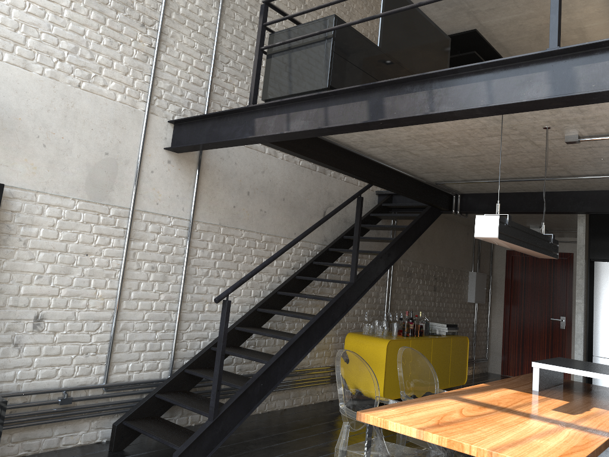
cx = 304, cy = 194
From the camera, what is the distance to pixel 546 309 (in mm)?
9116

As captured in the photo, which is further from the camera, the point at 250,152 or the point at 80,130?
the point at 250,152

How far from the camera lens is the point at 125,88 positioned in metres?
4.08

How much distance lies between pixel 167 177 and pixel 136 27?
1.21m

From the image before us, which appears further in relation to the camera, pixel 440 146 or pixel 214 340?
pixel 214 340

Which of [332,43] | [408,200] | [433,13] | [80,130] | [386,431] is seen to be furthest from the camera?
[433,13]

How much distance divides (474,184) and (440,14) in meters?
3.31

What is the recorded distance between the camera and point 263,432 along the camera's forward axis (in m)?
4.51

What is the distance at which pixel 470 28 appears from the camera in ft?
26.2

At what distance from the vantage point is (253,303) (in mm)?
5060

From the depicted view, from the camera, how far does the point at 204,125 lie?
13.5 ft

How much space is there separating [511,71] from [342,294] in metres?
2.58

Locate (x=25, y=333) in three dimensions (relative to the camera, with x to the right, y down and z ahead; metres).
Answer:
(-1.84, 0.92, 3.48)

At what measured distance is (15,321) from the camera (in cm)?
342

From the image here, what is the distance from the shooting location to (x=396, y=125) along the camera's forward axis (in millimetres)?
3033

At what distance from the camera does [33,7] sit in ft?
11.7

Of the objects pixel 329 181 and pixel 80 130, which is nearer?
pixel 80 130

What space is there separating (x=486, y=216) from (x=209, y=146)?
222 cm

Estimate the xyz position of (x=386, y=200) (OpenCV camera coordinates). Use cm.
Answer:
(102, 8, 655)

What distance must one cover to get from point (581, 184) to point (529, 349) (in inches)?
204

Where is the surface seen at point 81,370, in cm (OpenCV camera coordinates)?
(-159, 125, 375)

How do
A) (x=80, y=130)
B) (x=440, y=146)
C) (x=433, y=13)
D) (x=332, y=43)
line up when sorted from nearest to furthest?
(x=332, y=43)
(x=80, y=130)
(x=440, y=146)
(x=433, y=13)

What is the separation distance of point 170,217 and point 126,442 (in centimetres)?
170
